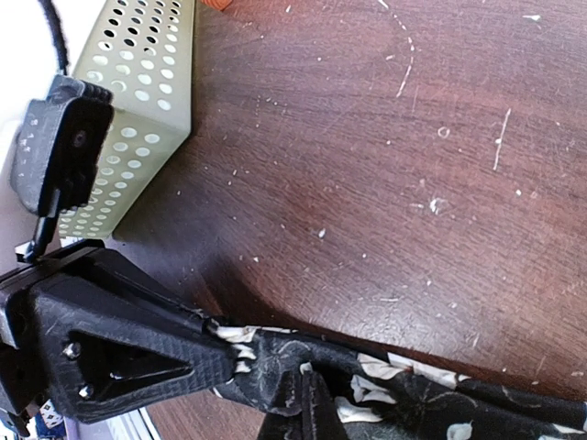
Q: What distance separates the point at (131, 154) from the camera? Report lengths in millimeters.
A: approximately 175 mm
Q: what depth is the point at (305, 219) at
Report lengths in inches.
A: approximately 4.4 in
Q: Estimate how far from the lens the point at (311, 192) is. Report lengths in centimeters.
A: approximately 11.3 cm
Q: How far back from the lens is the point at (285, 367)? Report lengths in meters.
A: approximately 0.097 m
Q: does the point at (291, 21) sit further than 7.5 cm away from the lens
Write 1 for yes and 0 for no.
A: 1
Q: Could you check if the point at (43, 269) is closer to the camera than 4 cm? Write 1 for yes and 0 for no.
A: 0
